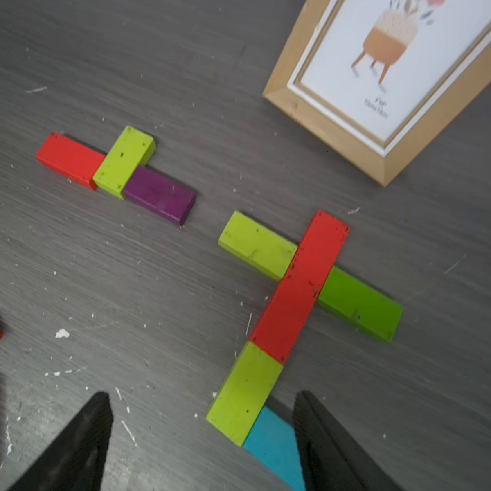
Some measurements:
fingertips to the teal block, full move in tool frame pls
right 4.4 cm; down 11.1 cm; forward 4.8 cm
